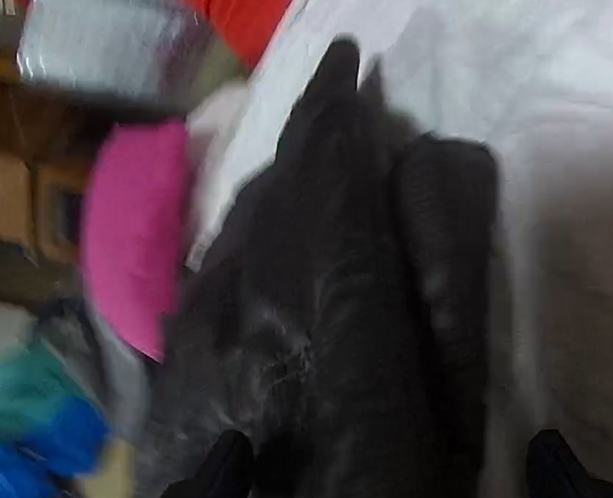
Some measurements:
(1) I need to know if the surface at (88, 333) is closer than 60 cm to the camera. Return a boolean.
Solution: False
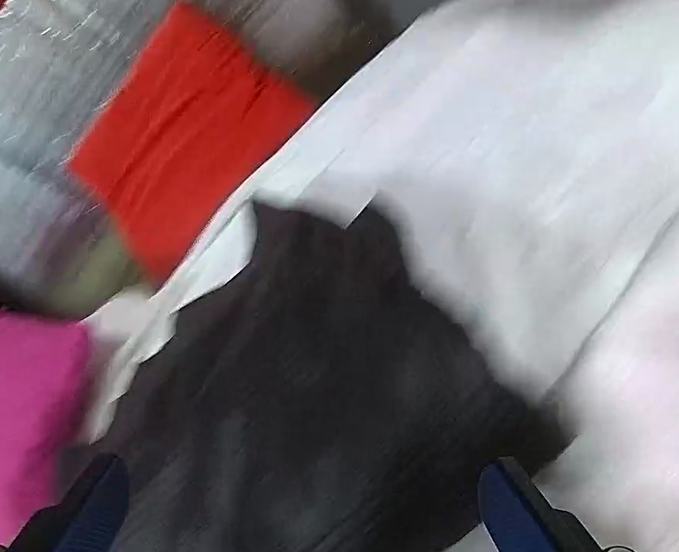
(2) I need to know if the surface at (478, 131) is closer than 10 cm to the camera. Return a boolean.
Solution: False
